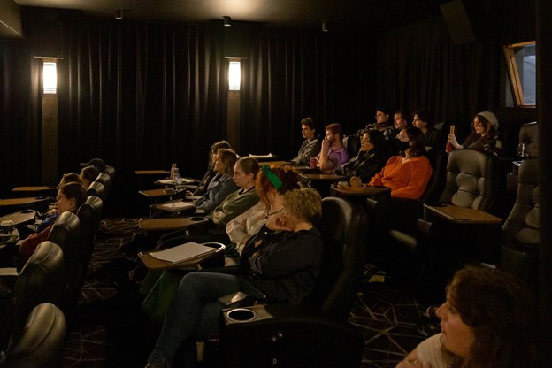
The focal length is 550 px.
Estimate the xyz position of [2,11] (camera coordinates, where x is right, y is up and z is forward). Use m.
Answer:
(-3.35, 2.12, 6.75)

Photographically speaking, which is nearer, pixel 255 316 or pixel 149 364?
pixel 255 316

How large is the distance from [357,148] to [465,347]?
5.96 meters

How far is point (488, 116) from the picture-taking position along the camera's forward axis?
5929 millimetres

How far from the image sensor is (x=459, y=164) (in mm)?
4515

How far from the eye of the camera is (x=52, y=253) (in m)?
2.23

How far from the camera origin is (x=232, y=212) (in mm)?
4252

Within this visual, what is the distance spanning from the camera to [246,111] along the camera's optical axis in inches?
363

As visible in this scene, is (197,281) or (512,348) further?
(197,281)

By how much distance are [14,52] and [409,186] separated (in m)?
6.06

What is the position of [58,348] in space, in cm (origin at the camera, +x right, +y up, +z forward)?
(-56, -42, 142)

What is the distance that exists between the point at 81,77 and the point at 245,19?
2.65m

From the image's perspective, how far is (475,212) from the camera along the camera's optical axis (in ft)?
12.9

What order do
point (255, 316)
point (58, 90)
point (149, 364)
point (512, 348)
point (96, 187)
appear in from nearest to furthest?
point (512, 348) < point (255, 316) < point (149, 364) < point (96, 187) < point (58, 90)

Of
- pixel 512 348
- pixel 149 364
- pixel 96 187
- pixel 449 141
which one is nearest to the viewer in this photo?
pixel 512 348

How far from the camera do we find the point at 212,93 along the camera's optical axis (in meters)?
9.05

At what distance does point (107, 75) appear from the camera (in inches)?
334

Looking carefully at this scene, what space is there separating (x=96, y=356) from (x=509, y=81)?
559 cm

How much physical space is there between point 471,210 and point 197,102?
5850 millimetres

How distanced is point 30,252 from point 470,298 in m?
2.92

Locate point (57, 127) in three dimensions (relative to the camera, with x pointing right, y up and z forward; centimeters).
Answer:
(-326, 84, 821)

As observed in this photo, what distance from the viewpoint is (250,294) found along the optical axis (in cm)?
286

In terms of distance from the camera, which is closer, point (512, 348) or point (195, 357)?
point (512, 348)
